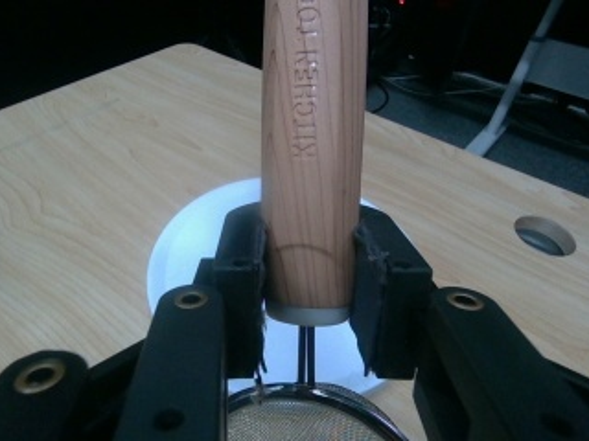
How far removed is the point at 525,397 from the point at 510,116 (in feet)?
6.251

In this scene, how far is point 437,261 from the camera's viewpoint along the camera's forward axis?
33.9 centimetres

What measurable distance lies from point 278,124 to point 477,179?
38.7 cm

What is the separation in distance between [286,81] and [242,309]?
49mm

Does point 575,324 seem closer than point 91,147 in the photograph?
Yes

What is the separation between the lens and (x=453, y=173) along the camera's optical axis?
1.408 feet

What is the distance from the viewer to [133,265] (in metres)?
0.306

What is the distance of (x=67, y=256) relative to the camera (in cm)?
30.6

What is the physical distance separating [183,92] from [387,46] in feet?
4.998

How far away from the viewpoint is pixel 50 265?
298 millimetres

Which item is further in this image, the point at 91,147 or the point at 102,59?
the point at 102,59

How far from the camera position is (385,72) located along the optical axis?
1902mm

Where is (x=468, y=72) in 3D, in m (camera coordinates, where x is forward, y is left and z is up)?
(1.899, -0.797, 0.684)

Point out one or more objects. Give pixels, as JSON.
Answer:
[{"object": "small mesh strainer", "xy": [308, 414]}]

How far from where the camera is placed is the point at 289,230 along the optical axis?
9.1cm

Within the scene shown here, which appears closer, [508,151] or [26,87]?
[26,87]

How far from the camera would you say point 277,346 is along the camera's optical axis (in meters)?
0.259

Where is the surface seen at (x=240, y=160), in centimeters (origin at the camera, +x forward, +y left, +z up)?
(41.6, 5.7, 6.3)
